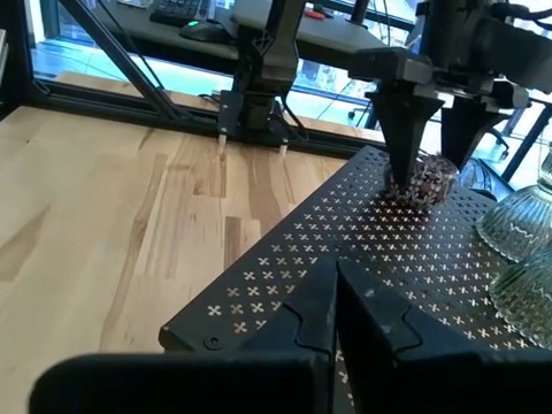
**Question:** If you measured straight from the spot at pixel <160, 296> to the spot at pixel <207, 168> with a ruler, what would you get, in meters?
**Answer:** 0.248 m.

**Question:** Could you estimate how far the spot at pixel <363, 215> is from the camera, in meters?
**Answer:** 0.295 m.

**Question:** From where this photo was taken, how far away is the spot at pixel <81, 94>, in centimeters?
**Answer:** 63.4 cm.

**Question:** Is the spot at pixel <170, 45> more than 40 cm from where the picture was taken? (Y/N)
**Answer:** Y.

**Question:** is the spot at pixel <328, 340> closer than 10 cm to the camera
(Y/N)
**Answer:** Y.

